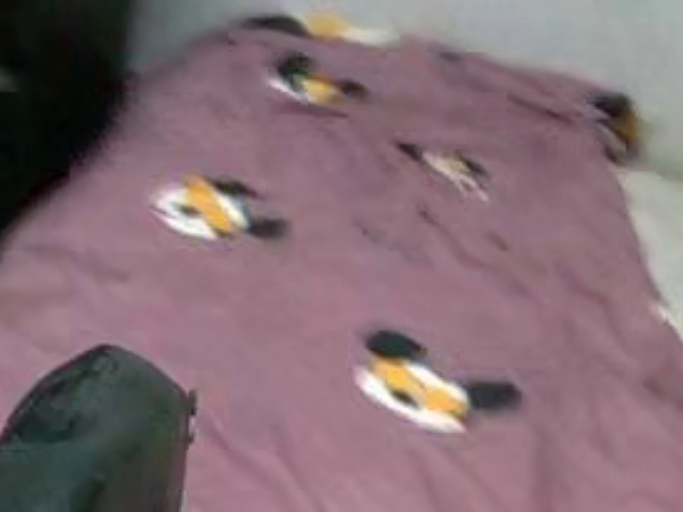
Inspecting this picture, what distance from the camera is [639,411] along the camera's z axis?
0.822 meters

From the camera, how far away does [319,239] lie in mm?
985

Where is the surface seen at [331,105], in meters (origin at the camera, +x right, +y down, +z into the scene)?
(-0.011, -0.182, 1.280)

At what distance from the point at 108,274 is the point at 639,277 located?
0.554 m

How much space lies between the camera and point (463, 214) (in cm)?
109.9

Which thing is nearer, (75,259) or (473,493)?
(473,493)

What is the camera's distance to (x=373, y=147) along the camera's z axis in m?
1.203

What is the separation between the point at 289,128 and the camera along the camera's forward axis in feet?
3.921

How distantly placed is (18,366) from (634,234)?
754 mm

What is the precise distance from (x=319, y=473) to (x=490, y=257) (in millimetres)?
423

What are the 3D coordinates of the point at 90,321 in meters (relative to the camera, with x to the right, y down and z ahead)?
(-0.191, 0.052, 0.786)

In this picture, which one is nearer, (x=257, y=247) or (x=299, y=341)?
(x=299, y=341)

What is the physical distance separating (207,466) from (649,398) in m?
0.398

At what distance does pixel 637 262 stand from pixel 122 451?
1.092 meters

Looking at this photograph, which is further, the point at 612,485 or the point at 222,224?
the point at 222,224

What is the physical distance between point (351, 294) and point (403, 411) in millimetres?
173

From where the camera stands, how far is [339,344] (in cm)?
82.5

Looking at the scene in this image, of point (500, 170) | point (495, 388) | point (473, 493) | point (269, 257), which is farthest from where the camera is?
point (500, 170)

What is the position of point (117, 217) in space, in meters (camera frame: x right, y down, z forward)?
(-0.203, -0.033, 0.947)

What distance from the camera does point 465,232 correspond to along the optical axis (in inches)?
41.75

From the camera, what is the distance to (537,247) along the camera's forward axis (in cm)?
107.2

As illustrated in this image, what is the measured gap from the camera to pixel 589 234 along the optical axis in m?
1.138

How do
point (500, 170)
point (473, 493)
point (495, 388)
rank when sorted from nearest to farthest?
1. point (473, 493)
2. point (495, 388)
3. point (500, 170)
